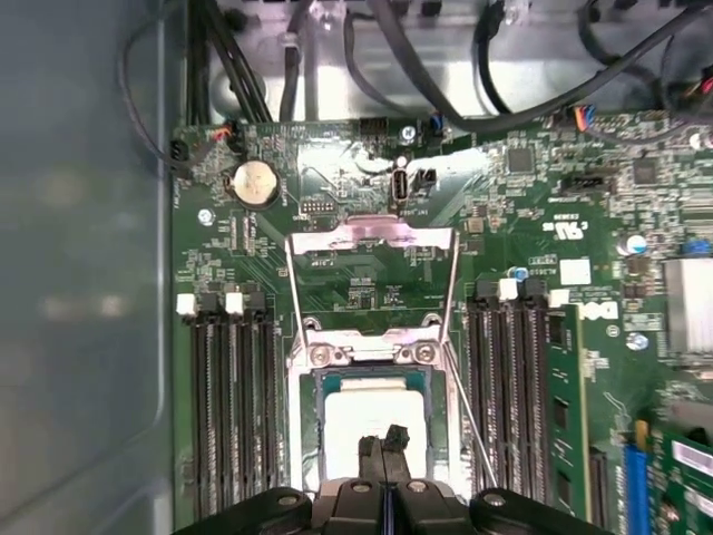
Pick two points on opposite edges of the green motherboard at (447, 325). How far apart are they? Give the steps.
Physical size: about 22.7 cm
Opposite edges: (174, 325), (667, 325)
Apparent size = 667 - 174 = 493 px
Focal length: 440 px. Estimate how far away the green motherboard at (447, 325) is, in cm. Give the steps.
Distance = focal length * physical size / apparent size = 440 * 22.7 / 493 = 20.3 cm
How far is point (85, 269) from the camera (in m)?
0.14
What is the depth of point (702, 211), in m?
0.20
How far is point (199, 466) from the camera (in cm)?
19.8
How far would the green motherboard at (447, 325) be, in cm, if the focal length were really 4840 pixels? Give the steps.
Distance = focal length * physical size / apparent size = 4840 * 22.7 / 493 = 222.9 cm
